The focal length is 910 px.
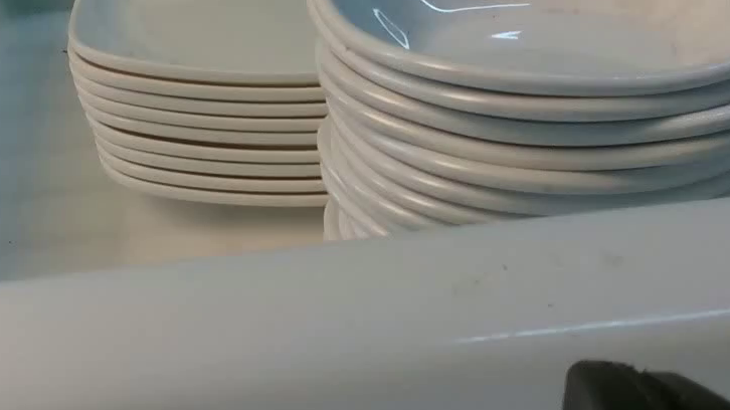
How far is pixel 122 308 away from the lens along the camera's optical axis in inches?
5.41

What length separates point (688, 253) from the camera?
147 millimetres

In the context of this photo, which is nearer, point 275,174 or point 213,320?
point 213,320

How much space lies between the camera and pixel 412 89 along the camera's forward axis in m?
0.204

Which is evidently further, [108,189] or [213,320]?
[108,189]

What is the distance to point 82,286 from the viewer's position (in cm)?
14.1

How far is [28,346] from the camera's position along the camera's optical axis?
132mm

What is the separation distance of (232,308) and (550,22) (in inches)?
6.50

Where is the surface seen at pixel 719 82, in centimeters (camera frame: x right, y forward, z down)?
(7.6, 20.3, -2.6)

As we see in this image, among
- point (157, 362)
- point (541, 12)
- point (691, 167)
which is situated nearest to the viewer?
point (157, 362)

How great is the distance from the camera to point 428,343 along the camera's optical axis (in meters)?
0.134

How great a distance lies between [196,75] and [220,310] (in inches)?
8.15

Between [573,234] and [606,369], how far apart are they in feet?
0.127

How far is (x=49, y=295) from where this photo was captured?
0.140 m

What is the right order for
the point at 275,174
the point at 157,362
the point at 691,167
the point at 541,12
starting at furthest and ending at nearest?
the point at 275,174, the point at 541,12, the point at 691,167, the point at 157,362

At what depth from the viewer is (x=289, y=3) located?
41.8 cm

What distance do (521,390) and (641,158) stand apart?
85 millimetres

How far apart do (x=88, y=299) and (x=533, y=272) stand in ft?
0.227

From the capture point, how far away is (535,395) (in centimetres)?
13.7

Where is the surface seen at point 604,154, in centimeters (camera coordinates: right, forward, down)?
(5.2, 20.3, -1.1)

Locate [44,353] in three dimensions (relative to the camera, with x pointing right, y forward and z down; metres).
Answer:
(-0.047, 0.131, 0.022)

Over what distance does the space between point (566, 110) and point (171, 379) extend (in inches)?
4.21

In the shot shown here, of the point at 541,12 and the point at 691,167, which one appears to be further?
the point at 541,12
